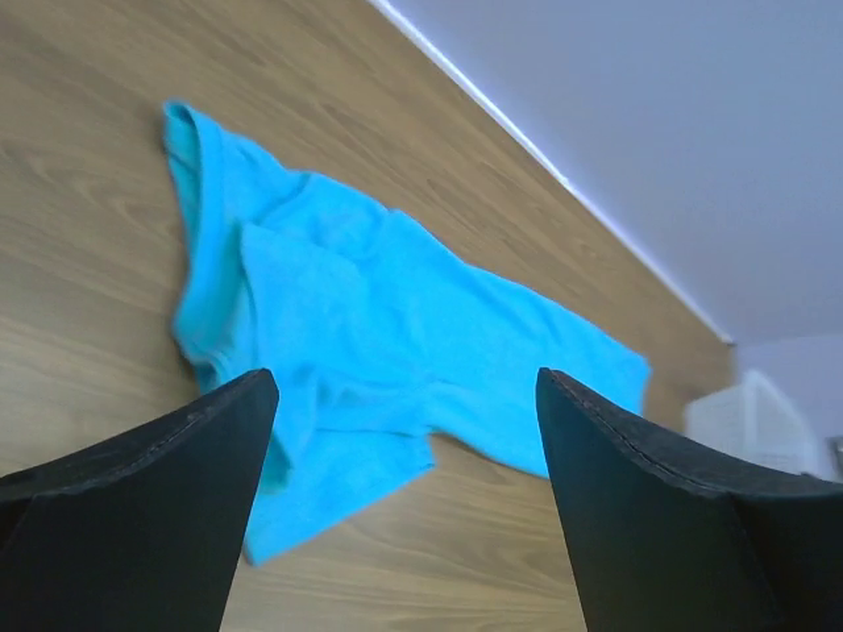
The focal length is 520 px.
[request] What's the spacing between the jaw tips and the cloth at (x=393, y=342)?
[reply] 268 mm
